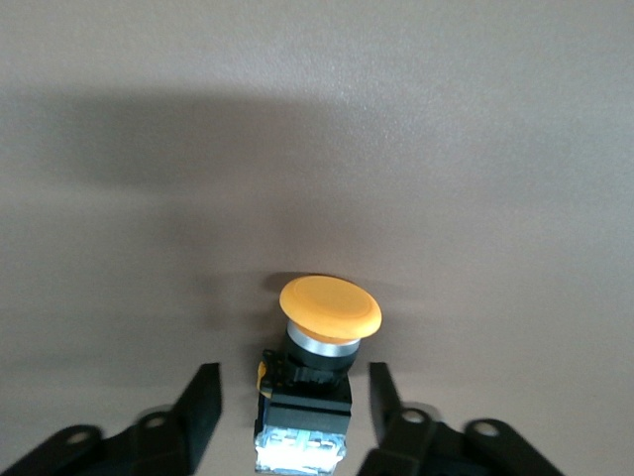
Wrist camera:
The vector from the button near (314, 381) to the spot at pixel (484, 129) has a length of five inches.
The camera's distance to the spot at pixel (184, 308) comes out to six inches.
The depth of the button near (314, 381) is six inches.
